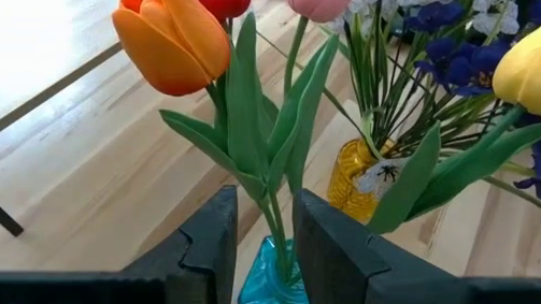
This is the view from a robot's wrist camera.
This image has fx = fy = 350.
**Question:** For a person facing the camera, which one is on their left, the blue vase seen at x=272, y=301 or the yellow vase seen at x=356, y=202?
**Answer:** the yellow vase

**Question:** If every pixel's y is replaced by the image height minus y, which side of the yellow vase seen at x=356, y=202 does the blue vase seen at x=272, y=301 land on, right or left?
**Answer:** left

